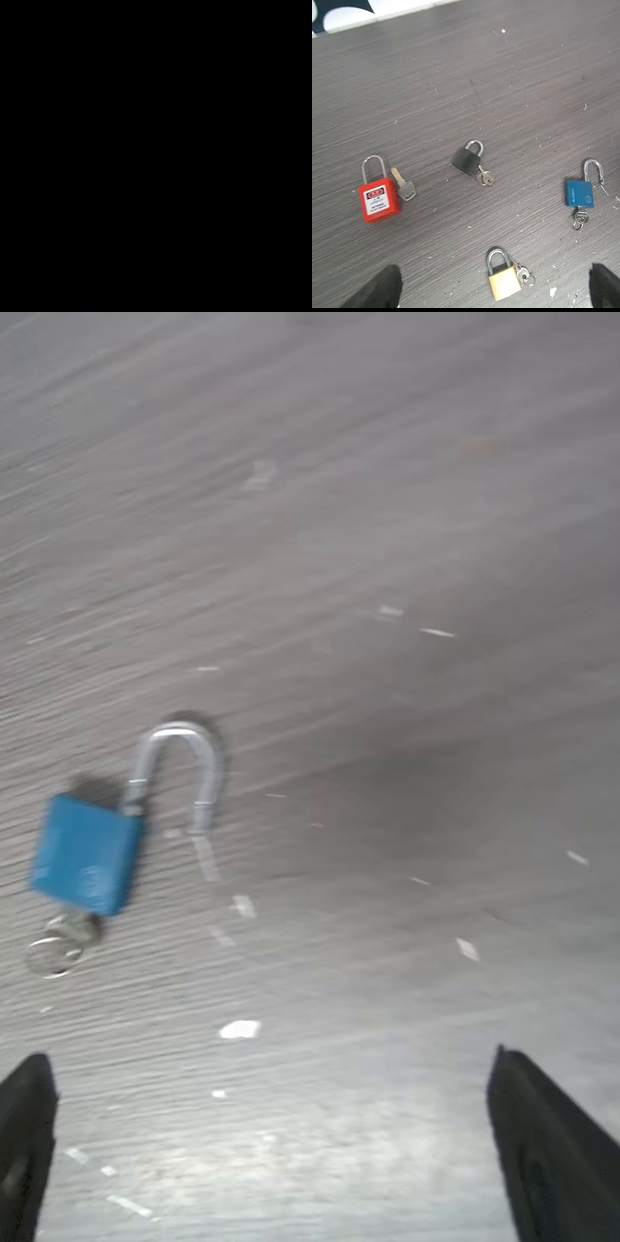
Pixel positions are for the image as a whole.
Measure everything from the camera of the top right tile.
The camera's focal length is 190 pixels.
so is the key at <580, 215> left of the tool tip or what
Nope
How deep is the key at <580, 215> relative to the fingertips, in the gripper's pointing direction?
15.4 centimeters
